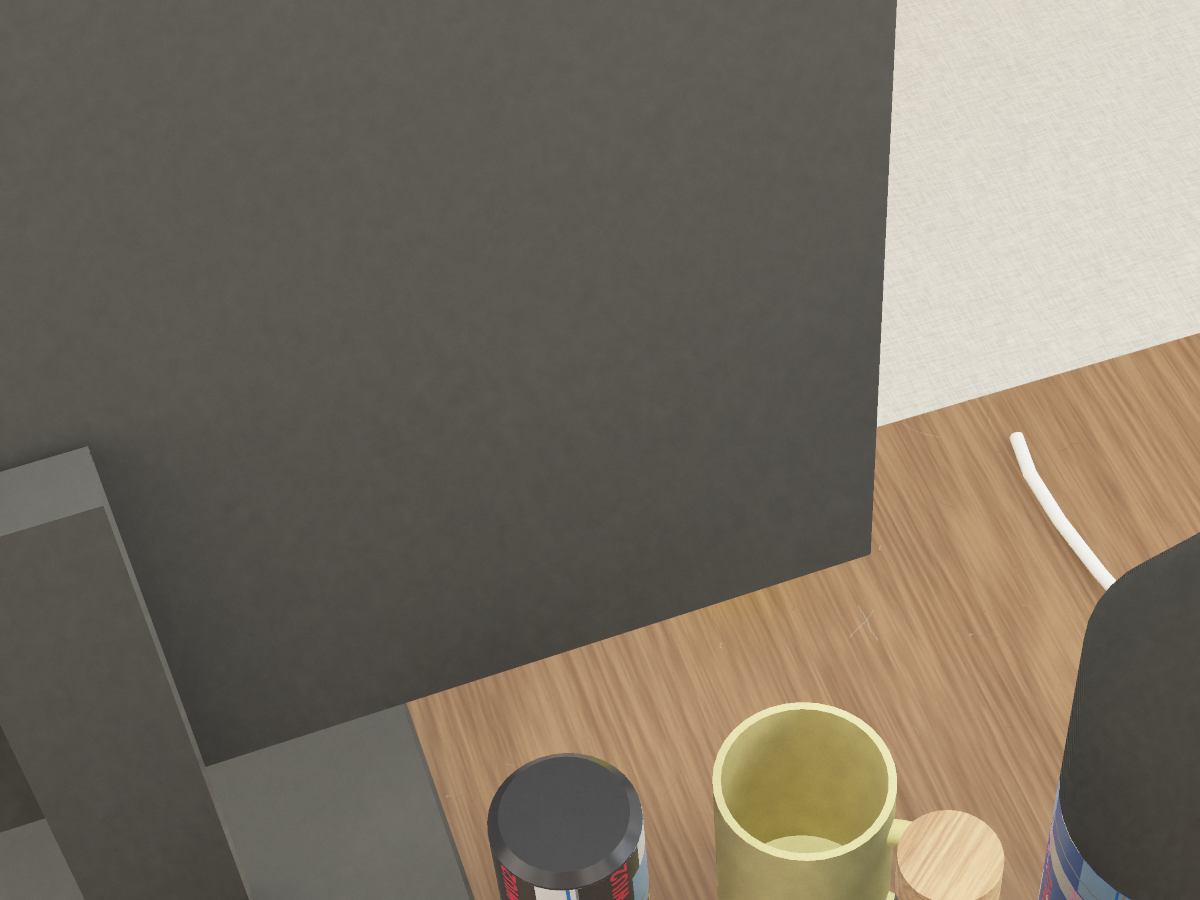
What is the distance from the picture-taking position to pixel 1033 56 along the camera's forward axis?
2.567 meters

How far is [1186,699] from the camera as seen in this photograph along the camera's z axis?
644 mm

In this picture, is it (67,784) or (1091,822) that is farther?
(67,784)

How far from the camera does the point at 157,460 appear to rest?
712mm

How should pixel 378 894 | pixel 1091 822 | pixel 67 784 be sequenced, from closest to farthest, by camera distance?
pixel 1091 822 < pixel 67 784 < pixel 378 894

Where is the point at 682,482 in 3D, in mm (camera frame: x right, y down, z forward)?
(29, 12, 810)

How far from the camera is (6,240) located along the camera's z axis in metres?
0.629

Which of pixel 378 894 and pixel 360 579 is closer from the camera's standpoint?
pixel 360 579

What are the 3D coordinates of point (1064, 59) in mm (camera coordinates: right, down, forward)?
(523, -439, 2561)

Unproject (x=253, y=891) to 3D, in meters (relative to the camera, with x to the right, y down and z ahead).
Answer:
(-0.137, 0.174, 0.900)

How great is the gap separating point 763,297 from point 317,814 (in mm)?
310

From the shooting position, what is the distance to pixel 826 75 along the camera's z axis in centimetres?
68.7

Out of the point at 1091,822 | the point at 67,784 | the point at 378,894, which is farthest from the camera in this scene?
the point at 378,894

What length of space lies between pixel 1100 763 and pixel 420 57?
0.948ft

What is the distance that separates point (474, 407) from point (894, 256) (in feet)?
5.526

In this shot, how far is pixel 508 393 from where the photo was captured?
2.441 feet

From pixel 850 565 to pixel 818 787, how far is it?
0.145 meters

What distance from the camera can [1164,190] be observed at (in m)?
2.418

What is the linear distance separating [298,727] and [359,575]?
0.084m

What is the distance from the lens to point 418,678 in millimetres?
843

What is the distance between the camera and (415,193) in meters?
0.666

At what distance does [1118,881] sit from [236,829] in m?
0.372
